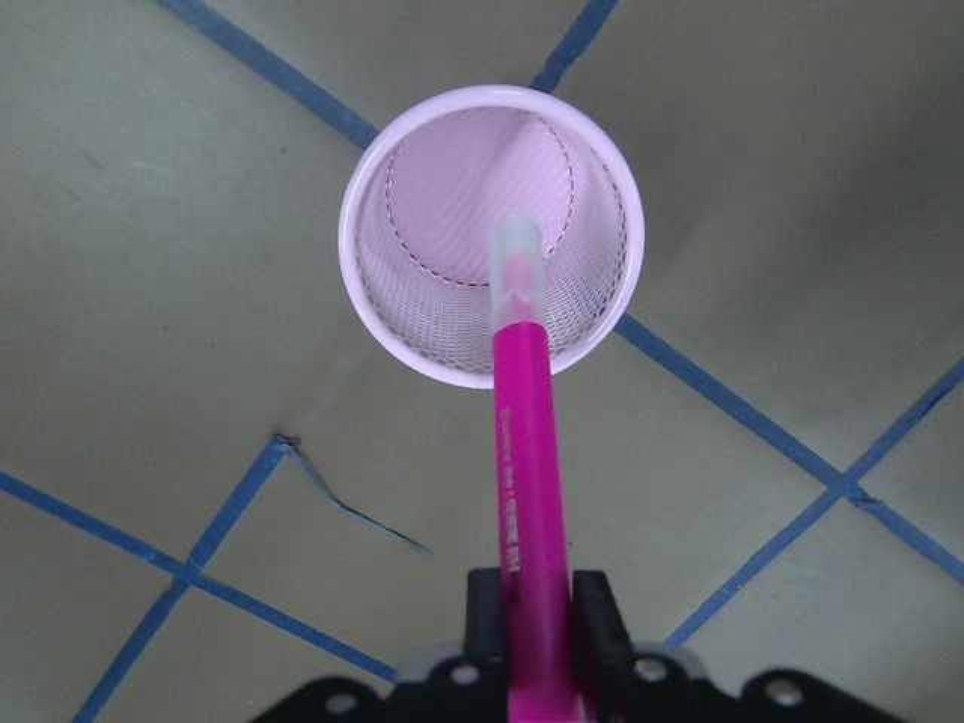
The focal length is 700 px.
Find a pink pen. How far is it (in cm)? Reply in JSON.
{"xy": [544, 693], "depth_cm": 13.7}
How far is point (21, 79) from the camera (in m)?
0.266
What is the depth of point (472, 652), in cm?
12.1
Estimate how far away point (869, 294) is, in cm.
31.9
